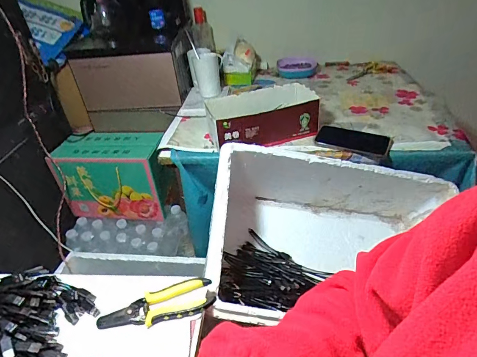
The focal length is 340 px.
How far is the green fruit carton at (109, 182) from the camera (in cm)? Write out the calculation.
Edges: (61, 170), (164, 170)
True size ≈ 33.5 cm
Size in the image = 164 - 61 = 103 px
Distance = focal length × true size / size in the image = 340 × 33.5 / 103 = 110.6 cm
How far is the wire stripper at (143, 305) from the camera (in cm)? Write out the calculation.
Edges: (99, 329), (213, 293)
True size ≈ 17.9 cm
Size in the image = √((213 - 99)² + (329 - 293)²) = 120 px
Distance = focal length × true size / size in the image = 340 × 17.9 / 120 = 50.7 cm
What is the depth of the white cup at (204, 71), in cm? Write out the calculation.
Edges: (202, 51), (209, 98)
True size ≈ 14.6 cm
Size in the image = √((209 - 202)² + (98 - 51)²) = 48 px
Distance = focal length × true size / size in the image = 340 × 14.6 / 48 = 103.4 cm
